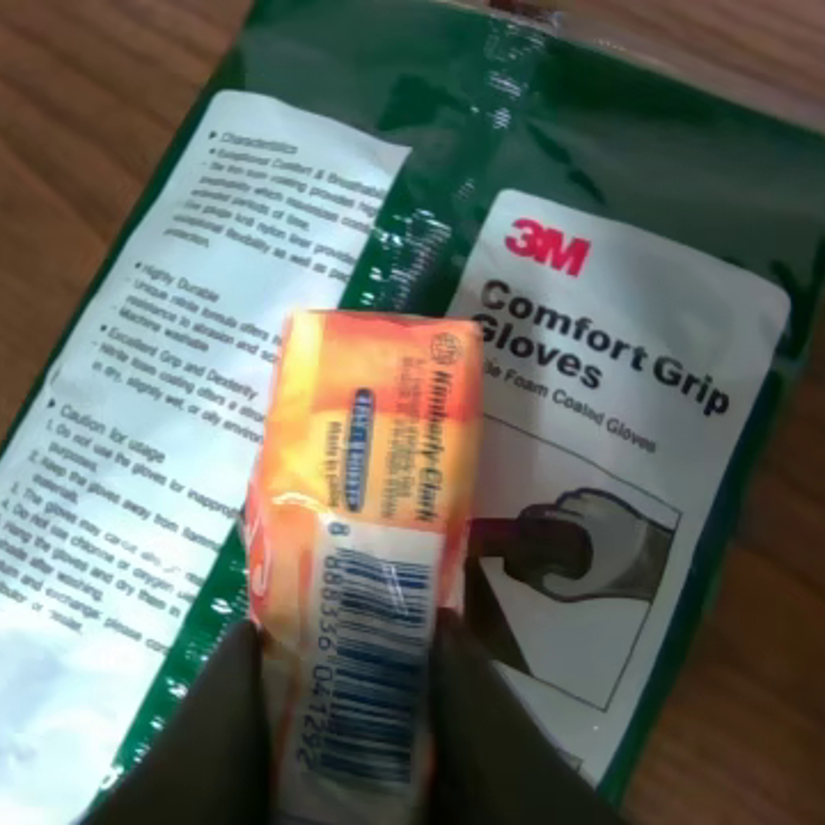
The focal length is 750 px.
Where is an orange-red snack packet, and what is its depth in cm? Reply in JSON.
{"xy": [365, 468], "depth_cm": 8.9}
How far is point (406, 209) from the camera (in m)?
0.150
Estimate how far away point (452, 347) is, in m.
0.093
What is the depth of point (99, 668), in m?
0.135
